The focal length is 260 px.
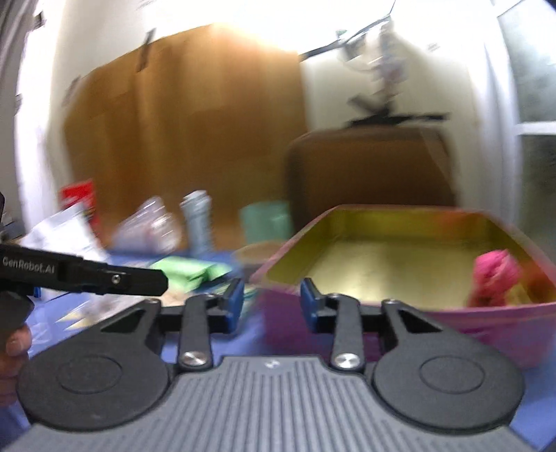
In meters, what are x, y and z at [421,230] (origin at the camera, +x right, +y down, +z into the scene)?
(0.270, 0.014, 0.408)

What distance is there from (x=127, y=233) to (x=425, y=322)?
1.981 ft

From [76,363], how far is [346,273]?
0.344 meters

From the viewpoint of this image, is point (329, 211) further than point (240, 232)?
No

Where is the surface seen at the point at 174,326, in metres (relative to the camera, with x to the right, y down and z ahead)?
(-0.034, 0.037, 0.082)

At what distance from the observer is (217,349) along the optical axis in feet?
0.745

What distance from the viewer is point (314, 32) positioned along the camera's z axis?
1.446 feet

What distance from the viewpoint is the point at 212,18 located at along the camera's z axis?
18.26 inches

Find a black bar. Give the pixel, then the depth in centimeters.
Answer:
(104, 276), 13.0 centimeters

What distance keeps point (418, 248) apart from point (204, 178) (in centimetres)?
46.7

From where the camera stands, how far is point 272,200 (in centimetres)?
55.6

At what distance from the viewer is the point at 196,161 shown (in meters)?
0.566

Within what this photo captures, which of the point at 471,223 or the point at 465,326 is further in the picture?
the point at 471,223

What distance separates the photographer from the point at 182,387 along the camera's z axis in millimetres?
47

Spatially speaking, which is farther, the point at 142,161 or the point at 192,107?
the point at 142,161

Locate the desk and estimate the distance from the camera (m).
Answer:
(250, 334), 0.247 m

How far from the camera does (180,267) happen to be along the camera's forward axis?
1.114 ft

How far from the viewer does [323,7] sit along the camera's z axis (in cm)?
41.9

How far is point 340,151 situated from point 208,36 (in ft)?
1.330
